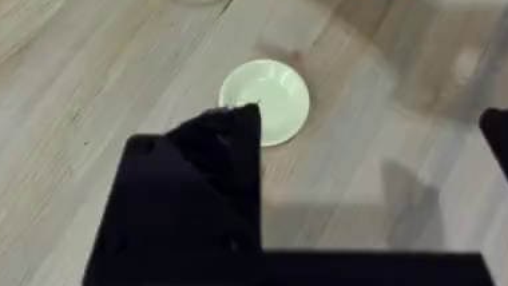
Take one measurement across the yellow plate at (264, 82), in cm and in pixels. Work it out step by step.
True span ≈ 7.8 cm
Edge pixels: (236, 69), (300, 128)
Span in pixels = √((300 − 236)² + (128 − 69)²) = 87 px
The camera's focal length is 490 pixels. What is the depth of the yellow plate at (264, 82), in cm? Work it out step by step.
Distance from the camera = focal length × true span ÷ span in pixels = 490 × 7.8 ÷ 87 = 43.9 cm
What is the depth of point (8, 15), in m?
0.469
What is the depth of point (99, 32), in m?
0.461
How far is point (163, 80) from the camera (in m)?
0.444
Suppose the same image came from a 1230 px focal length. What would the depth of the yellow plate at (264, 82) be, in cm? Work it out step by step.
Distance from the camera = focal length × true span ÷ span in pixels = 1230 × 7.8 ÷ 87 = 110.3 cm
